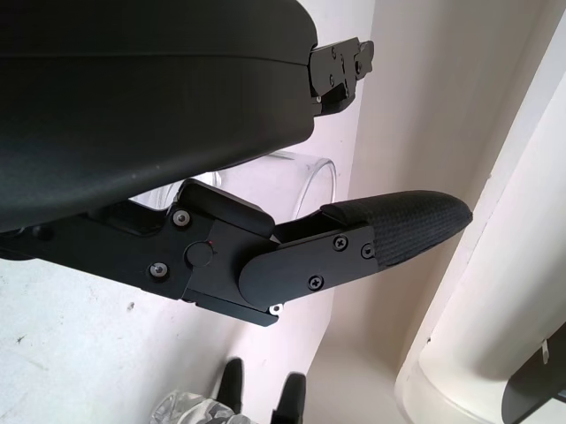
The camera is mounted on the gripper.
Taking depth into account, what's the distance between pixel (118, 321) and pixel (313, 410)? Reply in plain English.
=> I get 1084 mm.
Taking depth into account, what's the distance between pixel (216, 392) and pixel (563, 319)? Reply in plain English.
=> I get 734 mm.
Taking depth into account, what's the distance between pixel (359, 134) and pixel (61, 399)? Reply in plain English.
=> I get 605 mm.
camera distance: pixel (199, 329) less than pixel (563, 319)? Reply YES or NO.
=> YES.
How far is pixel (216, 392) from me, looking through this camera? Reply in plain English.
=> Approximately 365 mm.
Which is at a greater distance from the camera, pixel (359, 134) or pixel (118, 321)? Reply in plain English.
=> My answer is pixel (359, 134).
If I'm looking through this camera, how far away is pixel (61, 399)? Reply in plain English.
=> The camera is 182 mm from pixel (61, 399).
